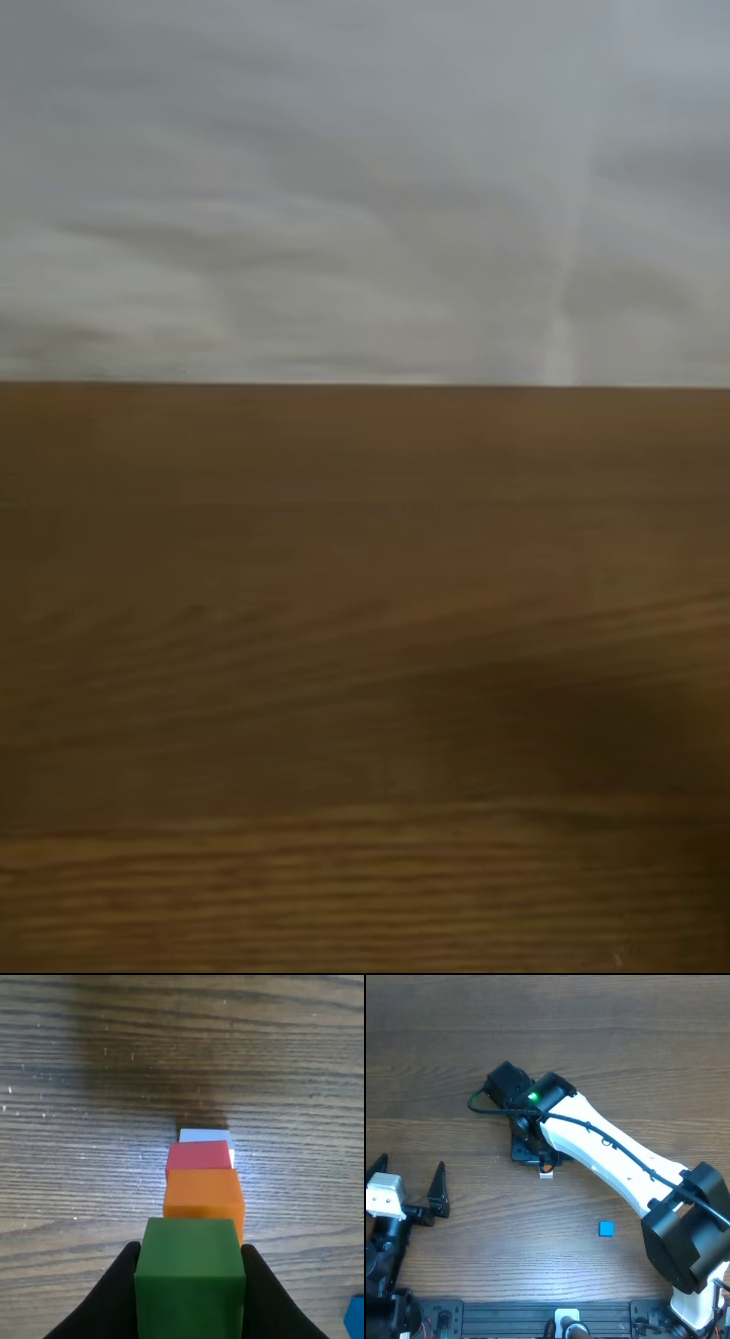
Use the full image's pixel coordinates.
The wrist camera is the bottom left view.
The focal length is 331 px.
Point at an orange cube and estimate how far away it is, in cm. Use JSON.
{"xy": [205, 1193], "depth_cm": 11.1}
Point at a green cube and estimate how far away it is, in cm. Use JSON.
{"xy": [189, 1272], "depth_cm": 7.8}
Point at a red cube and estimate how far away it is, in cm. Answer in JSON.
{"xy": [198, 1156], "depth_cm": 13.6}
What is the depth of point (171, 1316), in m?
0.079
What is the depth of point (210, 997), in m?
0.148
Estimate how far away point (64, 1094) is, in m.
0.167
